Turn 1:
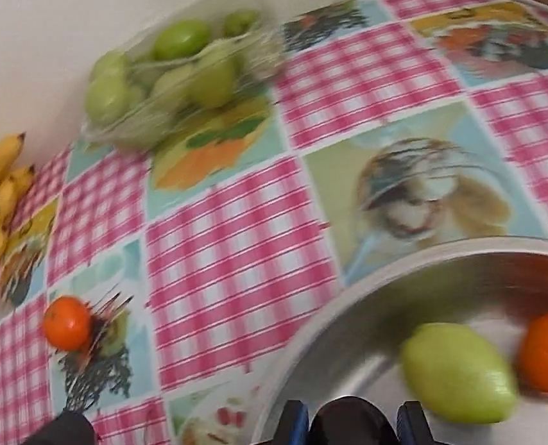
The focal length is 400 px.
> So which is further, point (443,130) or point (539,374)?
Point (443,130).
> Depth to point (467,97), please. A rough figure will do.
237 mm.
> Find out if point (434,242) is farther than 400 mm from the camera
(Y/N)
N.
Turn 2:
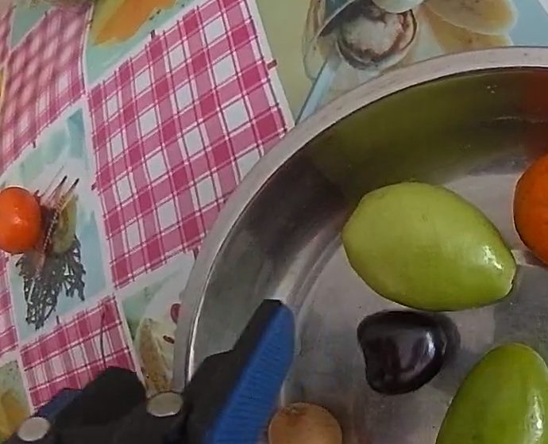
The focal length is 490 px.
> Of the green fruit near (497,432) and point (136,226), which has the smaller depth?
The green fruit near (497,432).
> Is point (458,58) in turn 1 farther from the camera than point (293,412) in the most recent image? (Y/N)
Y.
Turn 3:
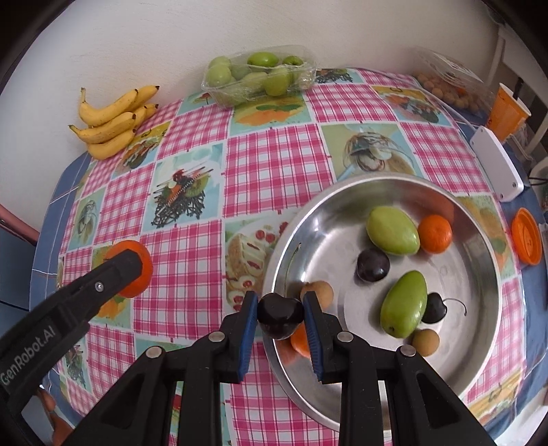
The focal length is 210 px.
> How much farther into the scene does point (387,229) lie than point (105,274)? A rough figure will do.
75 mm.
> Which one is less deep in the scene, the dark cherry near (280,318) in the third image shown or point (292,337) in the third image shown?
The dark cherry near (280,318) in the third image shown.
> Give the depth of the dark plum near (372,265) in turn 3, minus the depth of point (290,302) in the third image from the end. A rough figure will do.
-55 mm.
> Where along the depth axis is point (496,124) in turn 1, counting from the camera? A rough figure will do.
218 mm.
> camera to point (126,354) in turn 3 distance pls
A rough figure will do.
181 mm.
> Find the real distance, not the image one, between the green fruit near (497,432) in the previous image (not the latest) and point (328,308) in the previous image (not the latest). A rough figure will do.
81 mm.
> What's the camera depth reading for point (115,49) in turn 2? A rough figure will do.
280 mm.
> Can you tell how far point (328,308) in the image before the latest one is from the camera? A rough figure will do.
183 mm.
